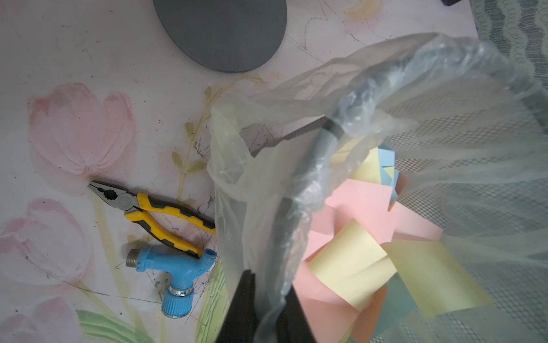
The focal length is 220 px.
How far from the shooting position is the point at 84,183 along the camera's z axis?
261mm

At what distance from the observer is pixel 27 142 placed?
9.35 inches

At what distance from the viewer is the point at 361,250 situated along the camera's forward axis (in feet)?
0.665

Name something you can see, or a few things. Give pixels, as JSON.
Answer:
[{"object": "liner", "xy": [260, 178]}]

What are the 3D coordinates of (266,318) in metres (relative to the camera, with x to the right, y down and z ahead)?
(-0.003, 0.046, 0.075)

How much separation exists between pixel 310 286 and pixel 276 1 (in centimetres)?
37.1

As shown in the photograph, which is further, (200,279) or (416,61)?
(200,279)

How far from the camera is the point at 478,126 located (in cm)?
16.5

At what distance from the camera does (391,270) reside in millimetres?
222

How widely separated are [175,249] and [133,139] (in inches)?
5.86

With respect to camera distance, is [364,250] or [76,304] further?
[76,304]

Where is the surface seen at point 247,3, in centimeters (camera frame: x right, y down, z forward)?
(-4.0, -23.8, 31.2)

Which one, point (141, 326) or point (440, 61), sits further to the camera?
point (141, 326)

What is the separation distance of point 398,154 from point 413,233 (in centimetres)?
7.6

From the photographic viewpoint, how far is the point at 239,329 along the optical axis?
6.6cm

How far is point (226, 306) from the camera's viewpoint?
340 millimetres

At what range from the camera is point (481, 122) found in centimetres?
16.3

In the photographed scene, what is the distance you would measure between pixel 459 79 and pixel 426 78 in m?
0.036
